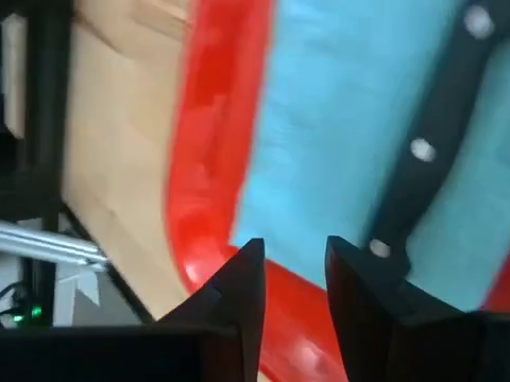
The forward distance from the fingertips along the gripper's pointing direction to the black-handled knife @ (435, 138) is 2 cm.
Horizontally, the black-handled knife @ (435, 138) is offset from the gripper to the right.
